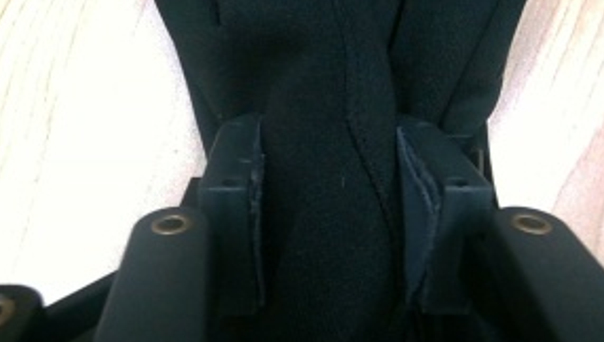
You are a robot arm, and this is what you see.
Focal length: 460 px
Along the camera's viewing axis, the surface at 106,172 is 12 centimetres out.
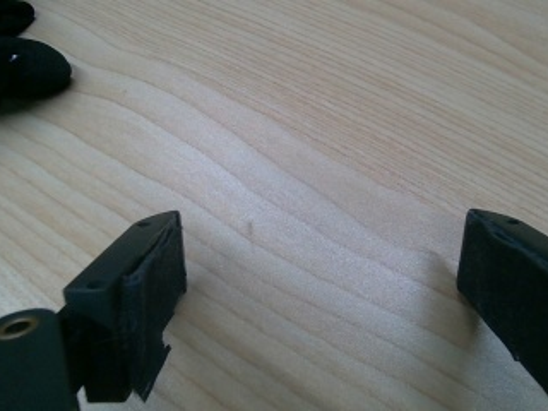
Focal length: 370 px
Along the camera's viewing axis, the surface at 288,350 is 10 centimetres out.
